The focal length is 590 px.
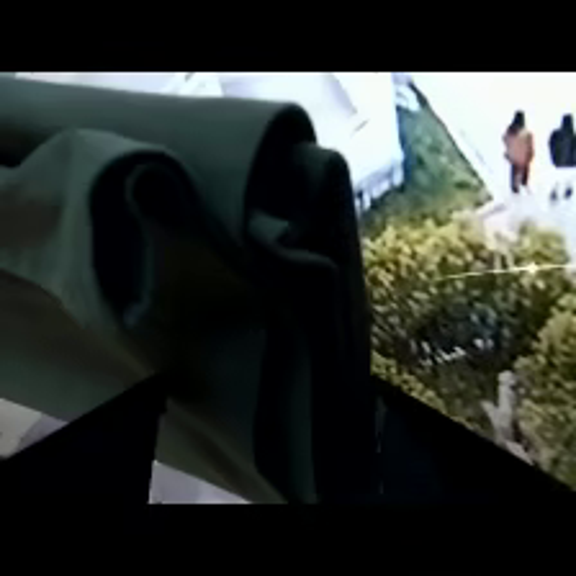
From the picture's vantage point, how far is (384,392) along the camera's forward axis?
0.494 feet
